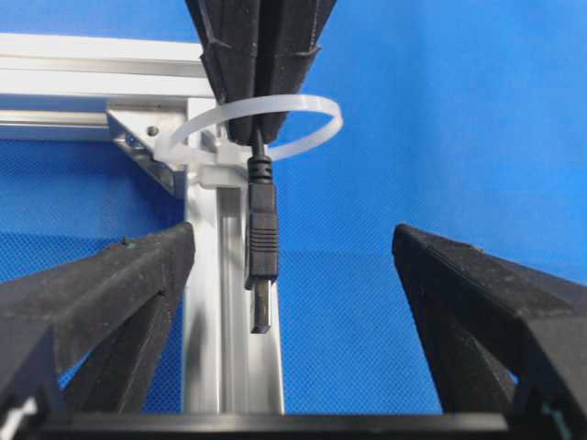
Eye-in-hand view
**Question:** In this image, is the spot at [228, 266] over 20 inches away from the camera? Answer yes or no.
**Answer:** no

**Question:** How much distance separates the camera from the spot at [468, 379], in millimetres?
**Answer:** 119

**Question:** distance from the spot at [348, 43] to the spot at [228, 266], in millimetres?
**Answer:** 146

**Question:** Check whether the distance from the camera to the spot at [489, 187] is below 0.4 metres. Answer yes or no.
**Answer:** yes

